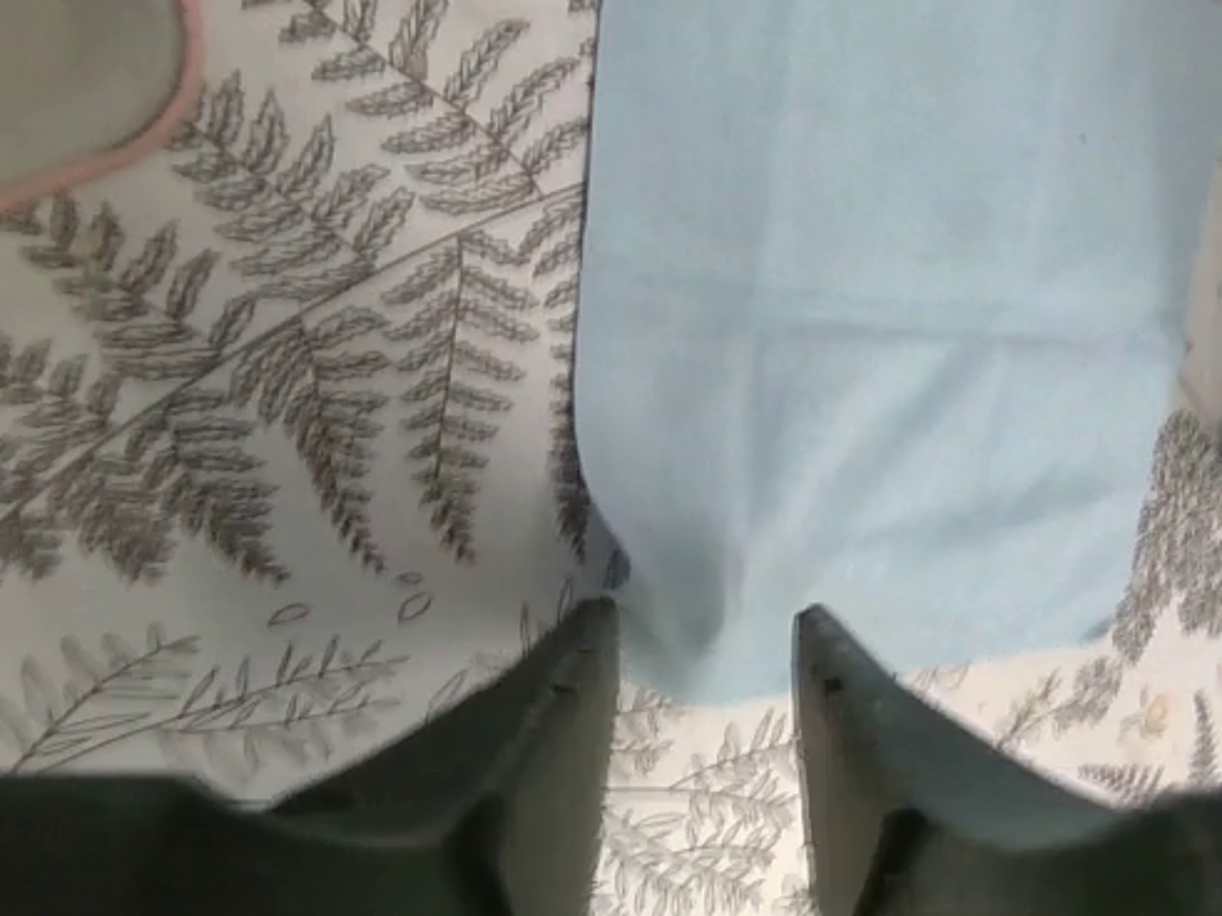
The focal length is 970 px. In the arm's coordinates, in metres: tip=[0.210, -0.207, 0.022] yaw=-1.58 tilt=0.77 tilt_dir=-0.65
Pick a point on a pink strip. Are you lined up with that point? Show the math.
Pink strip: at (43, 185)
Spot straight below the gripper: (660, 597)
Error right in the image ≈ -0.077 m
Error up in the image ≈ 0.062 m
Image right, in the arm's axes = (cos(yaw), sin(yaw)) = (cos(-1.58), sin(-1.58)) = (-0.009, -1.000)
Image up, in the arm's axes = (-sin(yaw), cos(yaw)) = (1.000, -0.009)
Move = error right * image right + error up * image up = -0.077 * (-0.009, -1.000) + 0.062 * (1.000, -0.009) = (0.063, 0.076) m
Goal = tip + move = (0.210, -0.207) + (0.063, 0.076) = (0.273, -0.131) m
Length of the move = sqrt(0.063^2 + 0.076^2) = 0.099 m
Lined up (within 0.02 m)? 0.099 >= 0.02, so no
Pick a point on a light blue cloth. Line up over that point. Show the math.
Light blue cloth: at (904, 130)
Spot straight below the gripper: (660, 597)
Error right in the image ≈ 0.043 m
Error up in the image ≈ 0.074 m
Image right, in the arm's axes = (cos(yaw), sin(yaw)) = (cos(-1.58), sin(-1.58)) = (-0.009, -1.000)
Image up, in the arm's axes = (-sin(yaw), cos(yaw)) = (1.000, -0.009)
Move = error right * image right + error up * image up = 0.043 * (-0.009, -1.000) + 0.074 * (1.000, -0.009) = (0.074, -0.044) m
Goal = tip + move = (0.210, -0.207) + (0.074, -0.044) = (0.284, -0.251) m
Length of the move = sqrt(0.074^2 + (-0.044)^2) = 0.086 m
Lined up to begin with (within 0.02 m)? 0.086 >= 0.02, so no
